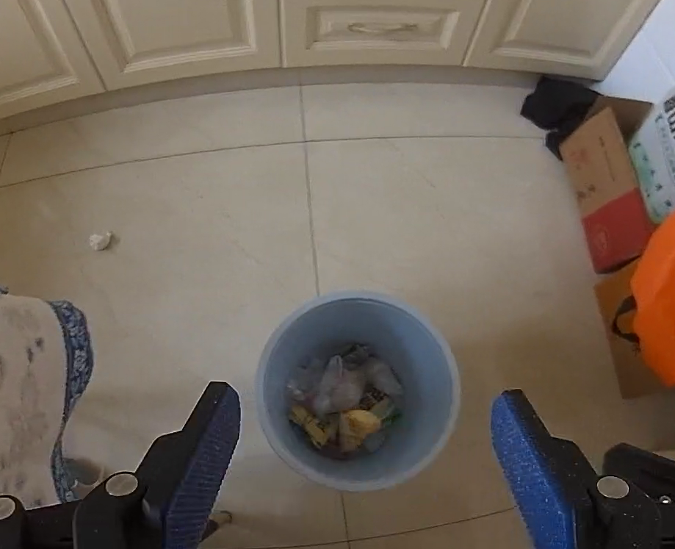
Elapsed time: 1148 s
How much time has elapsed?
The elapsed time is 1148 s.
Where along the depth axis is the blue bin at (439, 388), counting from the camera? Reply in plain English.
Looking through the camera, the blue bin at (439, 388) is about 57.2 cm away.
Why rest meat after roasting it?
Resting helps the meat hold on to its juices when it is cut.
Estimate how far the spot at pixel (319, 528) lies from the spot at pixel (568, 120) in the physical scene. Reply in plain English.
The actual distance between the spot at pixel (568, 120) and the spot at pixel (319, 528) is close to 101.6 cm.
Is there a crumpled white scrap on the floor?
Yes, a small crumpled white scrap is on the floor.
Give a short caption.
Gripper above a kitchen trash bin
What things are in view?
Trash bin, cabinets, cardboard boxes, tiled floor, gripper fingers
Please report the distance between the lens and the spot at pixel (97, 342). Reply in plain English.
From the lens, the spot at pixel (97, 342) is about 77.7 cm away.
